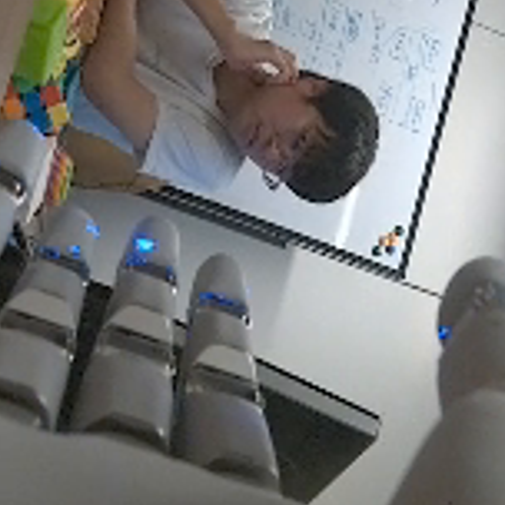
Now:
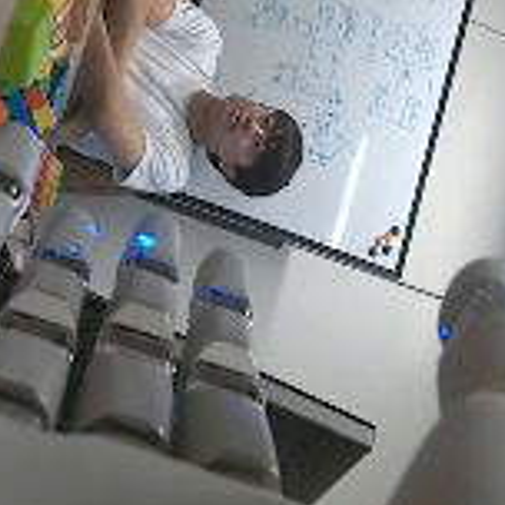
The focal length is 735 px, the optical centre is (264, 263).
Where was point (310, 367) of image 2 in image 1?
[317, 362]
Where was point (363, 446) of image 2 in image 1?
[369, 440]
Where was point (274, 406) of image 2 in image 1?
[281, 398]
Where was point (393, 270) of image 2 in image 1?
[397, 270]
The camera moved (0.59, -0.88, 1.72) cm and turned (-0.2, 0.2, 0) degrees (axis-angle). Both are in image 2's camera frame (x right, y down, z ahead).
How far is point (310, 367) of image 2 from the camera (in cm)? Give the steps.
In image 1: (317, 362)
Lens distortion: small, but non-square pixels can throw off triangulation
Depth ≈ 227.1 cm
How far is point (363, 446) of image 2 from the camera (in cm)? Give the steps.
In image 1: (369, 440)
Lens distortion: small, but non-square pixels can throw off triangulation
Depth ≈ 79.6 cm
